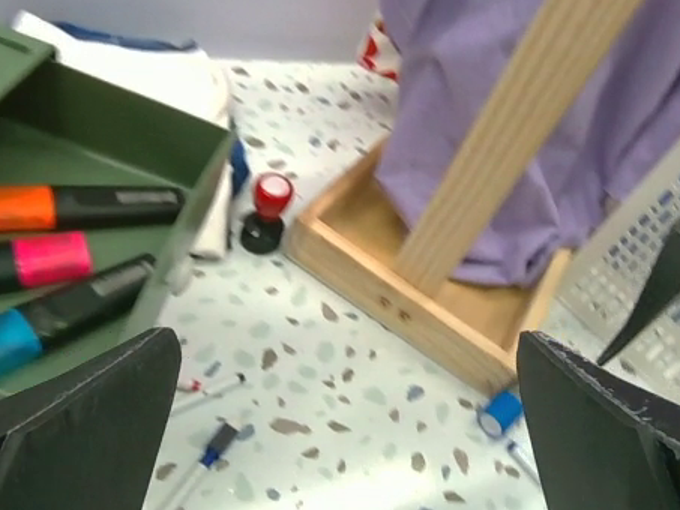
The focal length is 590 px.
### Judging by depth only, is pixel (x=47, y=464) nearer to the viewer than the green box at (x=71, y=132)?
Yep

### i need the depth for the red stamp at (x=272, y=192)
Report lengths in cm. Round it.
50

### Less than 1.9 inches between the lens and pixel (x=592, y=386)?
Nope

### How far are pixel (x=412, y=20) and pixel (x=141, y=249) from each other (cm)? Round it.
28

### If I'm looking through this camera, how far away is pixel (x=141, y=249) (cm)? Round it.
35

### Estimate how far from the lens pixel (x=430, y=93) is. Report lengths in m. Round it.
0.51

